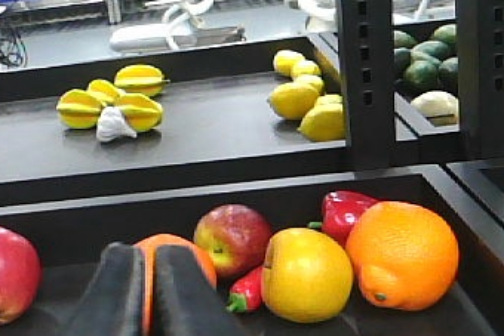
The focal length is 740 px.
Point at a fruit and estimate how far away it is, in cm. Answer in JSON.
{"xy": [306, 276], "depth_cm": 63.3}
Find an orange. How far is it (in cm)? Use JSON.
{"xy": [402, 246], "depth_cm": 63.5}
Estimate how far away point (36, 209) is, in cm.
83.3
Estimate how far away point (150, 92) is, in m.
1.483
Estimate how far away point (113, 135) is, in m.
1.247
